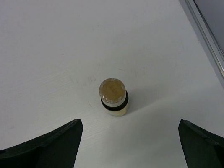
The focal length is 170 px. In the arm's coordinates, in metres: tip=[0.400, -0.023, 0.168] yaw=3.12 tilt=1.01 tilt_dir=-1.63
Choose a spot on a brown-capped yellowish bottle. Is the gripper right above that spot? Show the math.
Brown-capped yellowish bottle: at (113, 97)
Going straight down, the gripper lands at: (126, 124)
Gap right in the image ~ -0.016 m
Gap up in the image ~ 0.026 m
Image right, in the arm's axes = (cos(yaw), sin(yaw)) = (cos(3.12), sin(3.12)) = (-1.000, 0.022)
Image up, in the arm's axes = (-sin(yaw), cos(yaw)) = (-0.022, -1.000)
Move = gap right * image right + gap up * image up = -0.016 * (-1.000, 0.022) + 0.026 * (-0.022, -1.000) = (0.015, -0.026) m
Target = tip + move = (0.400, -0.023) + (0.015, -0.026) = (0.415, -0.049) m
Distance to move = sqrt(0.015**2 + (-0.026)**2) = 0.030 m
Lined up (within 0.02 m)? 0.030 >= 0.02, so no
